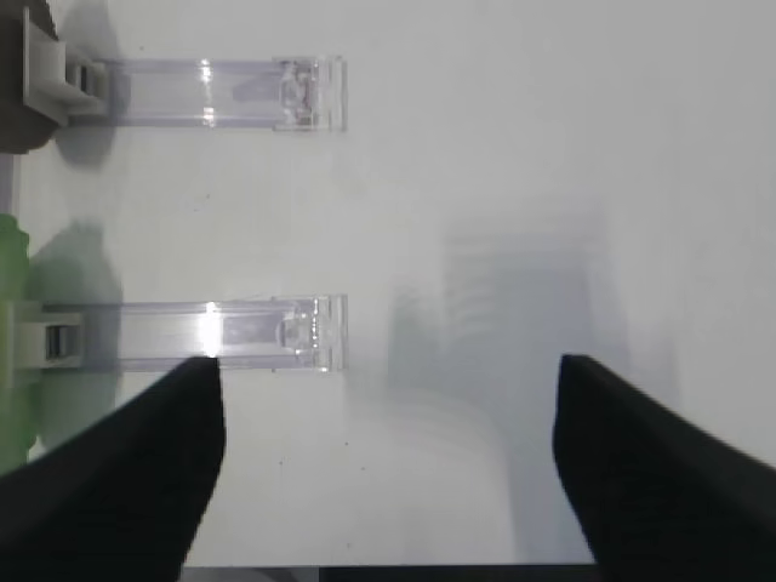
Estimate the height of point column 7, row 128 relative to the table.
about 5 cm
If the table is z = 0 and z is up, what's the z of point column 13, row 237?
about 4 cm
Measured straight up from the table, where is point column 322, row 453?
about 0 cm
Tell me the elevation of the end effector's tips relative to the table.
about 18 cm
